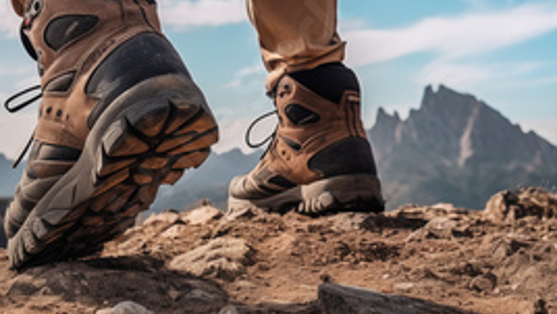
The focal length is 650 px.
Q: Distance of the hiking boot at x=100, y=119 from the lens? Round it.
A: 55 cm
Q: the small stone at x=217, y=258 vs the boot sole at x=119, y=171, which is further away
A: the small stone
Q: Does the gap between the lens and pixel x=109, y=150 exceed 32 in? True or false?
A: false
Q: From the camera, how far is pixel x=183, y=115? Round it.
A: 53 cm
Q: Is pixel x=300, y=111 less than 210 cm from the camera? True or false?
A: true
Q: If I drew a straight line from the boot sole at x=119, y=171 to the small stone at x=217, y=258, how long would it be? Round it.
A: 15 cm
